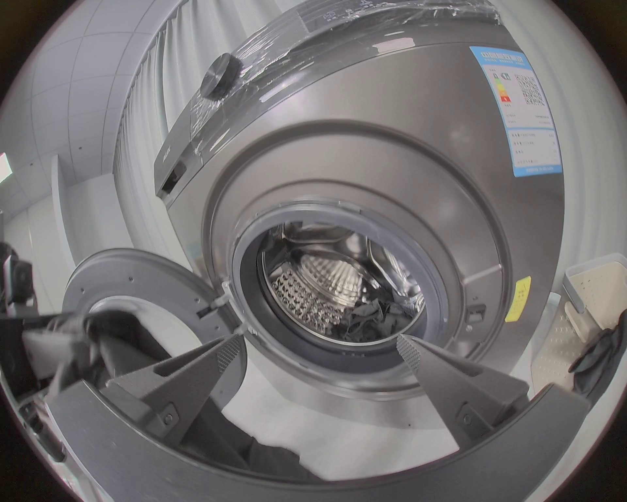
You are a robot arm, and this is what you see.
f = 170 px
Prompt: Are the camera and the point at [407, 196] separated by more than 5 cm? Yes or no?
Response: yes

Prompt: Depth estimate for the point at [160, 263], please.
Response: 23.6 cm

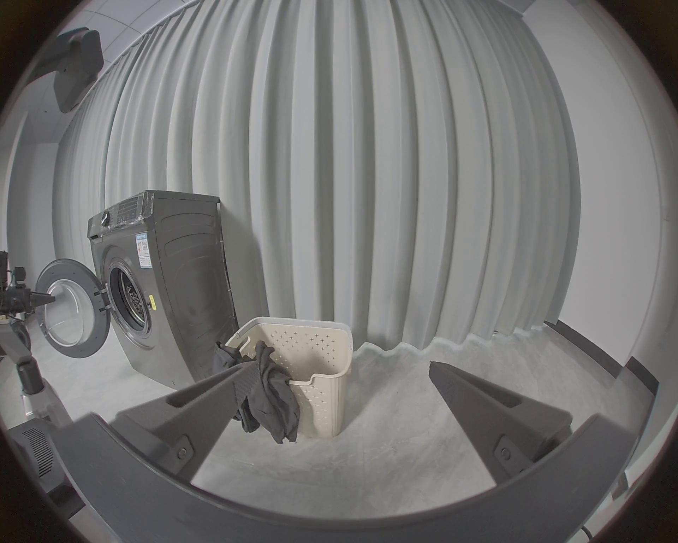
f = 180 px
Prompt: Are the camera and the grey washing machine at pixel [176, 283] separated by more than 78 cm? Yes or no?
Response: no

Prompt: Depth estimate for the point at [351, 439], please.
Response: 50.7 cm

